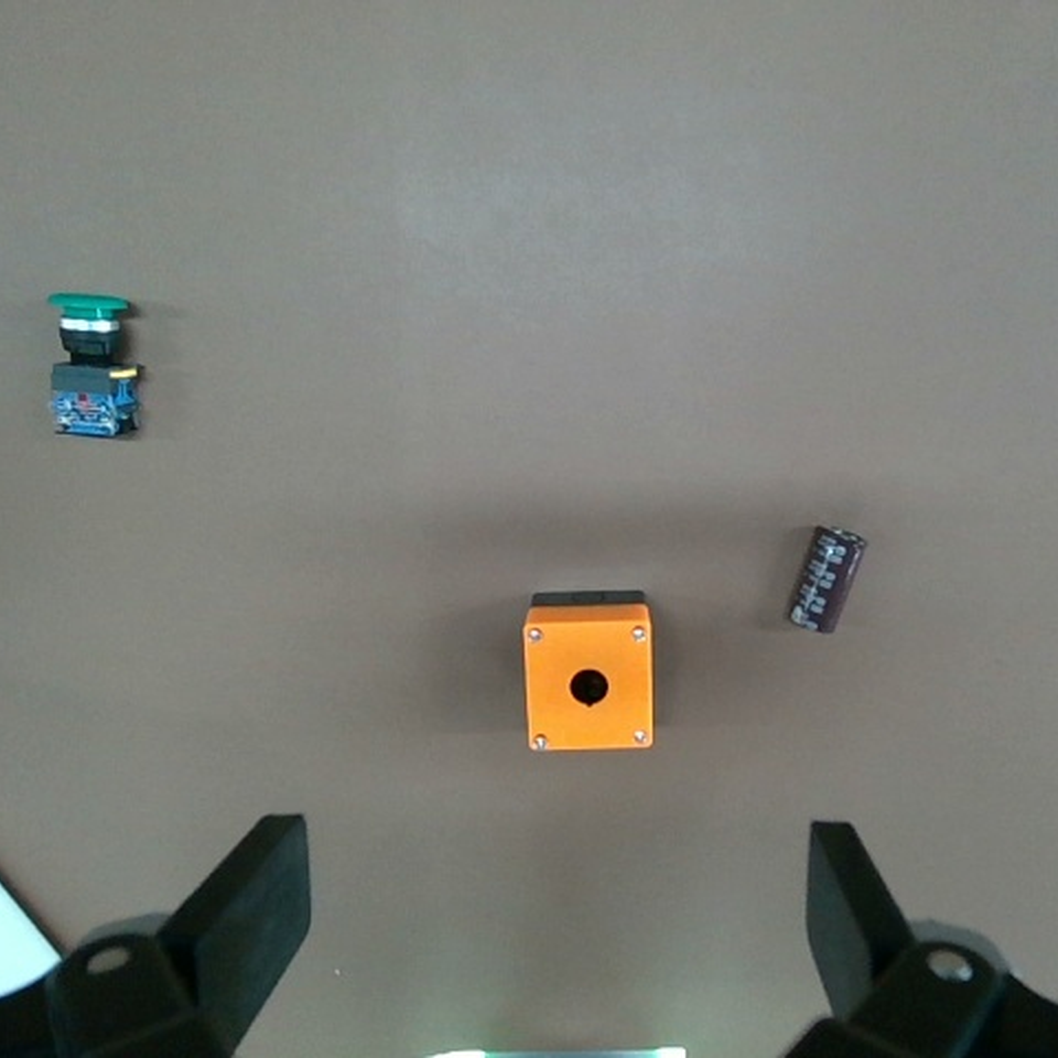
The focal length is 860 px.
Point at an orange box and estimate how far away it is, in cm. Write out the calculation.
Pixel: (585, 638)
Edge pixels: (585, 591), (591, 748)
Apparent span = sqrt((591 - 585)^2 + (748 - 591)^2) = 157 px
Real span ≈ 9.3 cm
Distance = focal length * real span / apparent span = 860 * 9.3 / 157 = 50.9 cm
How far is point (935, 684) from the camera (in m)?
0.559
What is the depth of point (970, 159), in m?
0.486
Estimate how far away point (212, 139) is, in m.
0.475
